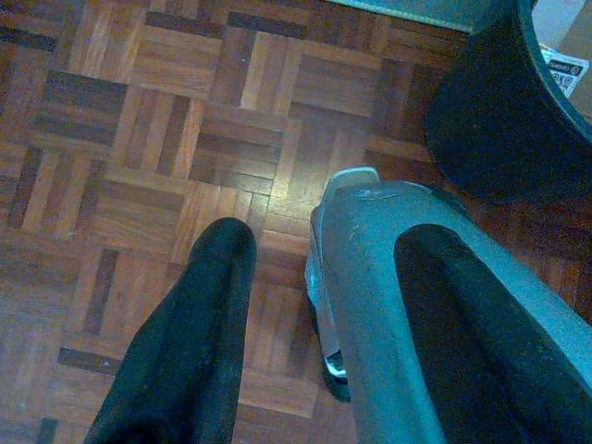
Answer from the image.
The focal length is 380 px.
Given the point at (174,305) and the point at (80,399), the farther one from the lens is the point at (80,399).
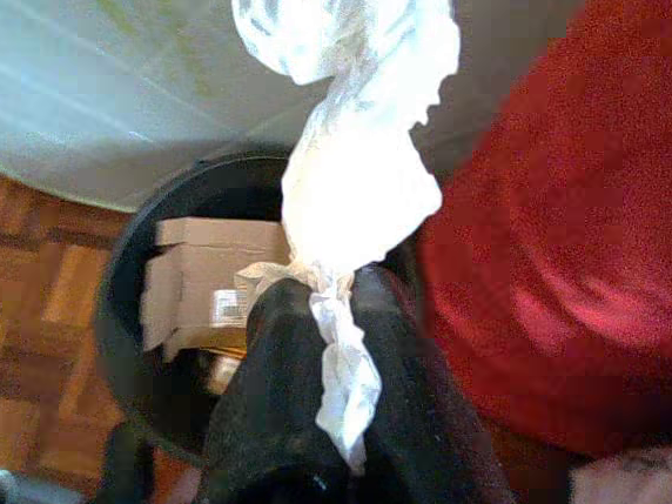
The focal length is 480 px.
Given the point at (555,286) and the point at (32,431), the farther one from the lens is the point at (32,431).
